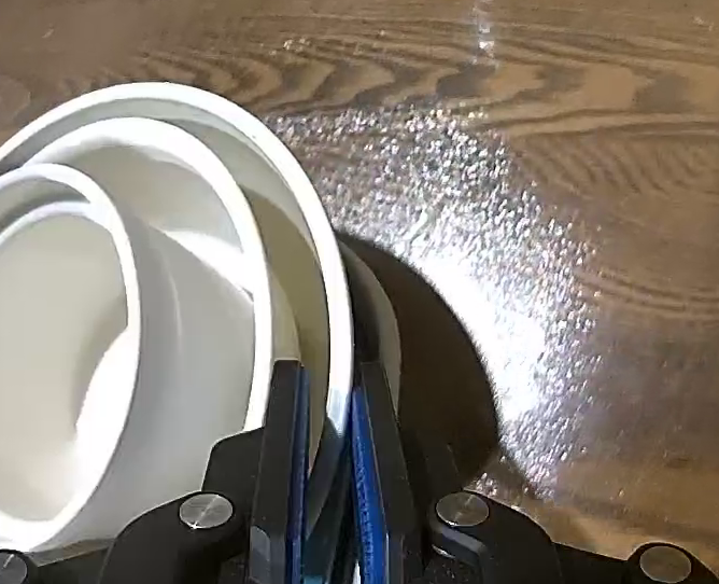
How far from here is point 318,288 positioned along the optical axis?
12.4 centimetres

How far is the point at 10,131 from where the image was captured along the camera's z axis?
279mm

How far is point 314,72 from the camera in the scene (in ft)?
0.73

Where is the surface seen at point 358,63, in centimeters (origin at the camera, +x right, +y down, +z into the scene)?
(0.0, -7.8, 21.7)

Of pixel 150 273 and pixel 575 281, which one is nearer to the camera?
pixel 150 273

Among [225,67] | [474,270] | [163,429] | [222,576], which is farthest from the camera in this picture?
[225,67]

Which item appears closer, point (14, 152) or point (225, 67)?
point (14, 152)

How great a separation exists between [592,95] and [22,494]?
191mm

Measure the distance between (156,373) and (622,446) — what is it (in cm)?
11.5

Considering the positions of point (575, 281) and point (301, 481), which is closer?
point (301, 481)

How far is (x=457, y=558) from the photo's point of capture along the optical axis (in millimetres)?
78

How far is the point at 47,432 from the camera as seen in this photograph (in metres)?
0.16

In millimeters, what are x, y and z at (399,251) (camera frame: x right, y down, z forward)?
(12, -12, 193)

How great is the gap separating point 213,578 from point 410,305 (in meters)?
0.12

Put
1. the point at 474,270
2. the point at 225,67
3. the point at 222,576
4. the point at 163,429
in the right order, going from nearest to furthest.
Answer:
1. the point at 222,576
2. the point at 163,429
3. the point at 474,270
4. the point at 225,67

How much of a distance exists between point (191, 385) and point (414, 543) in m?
0.05

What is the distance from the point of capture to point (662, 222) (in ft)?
0.55

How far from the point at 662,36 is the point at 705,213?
0.06 metres

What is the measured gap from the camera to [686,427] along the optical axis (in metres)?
0.15

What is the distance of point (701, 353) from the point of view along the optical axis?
0.508 feet

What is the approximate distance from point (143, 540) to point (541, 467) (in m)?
0.12

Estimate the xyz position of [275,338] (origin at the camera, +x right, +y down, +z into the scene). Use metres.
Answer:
(-0.015, 0.008, 0.117)

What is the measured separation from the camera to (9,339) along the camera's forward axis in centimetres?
15.5
